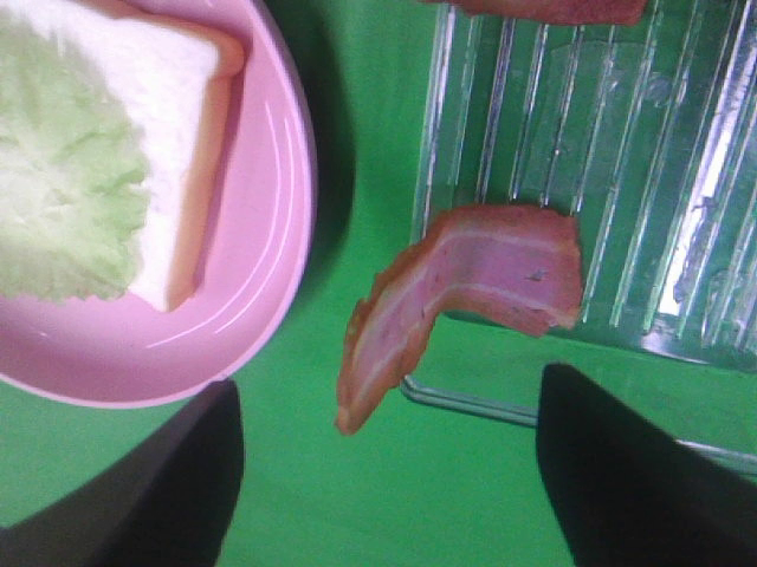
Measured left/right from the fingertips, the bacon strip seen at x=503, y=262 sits 48 millimetres right.
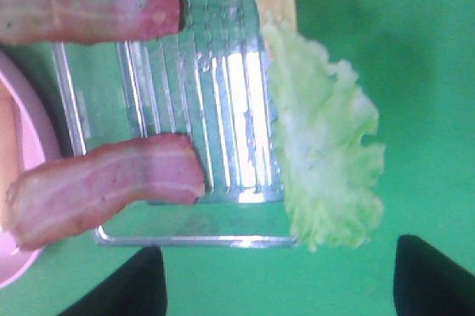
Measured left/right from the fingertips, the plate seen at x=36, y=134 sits 144 millimetres left.
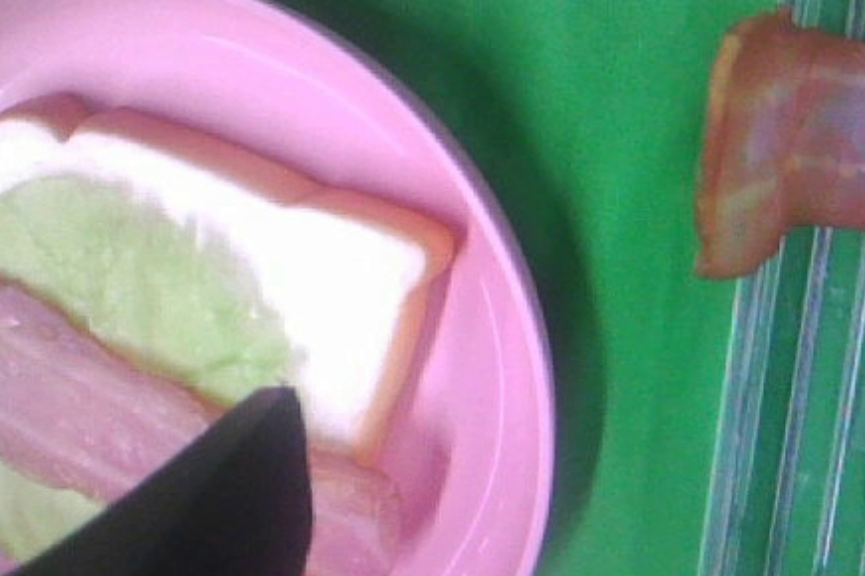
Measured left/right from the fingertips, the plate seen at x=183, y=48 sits 95 millimetres left.
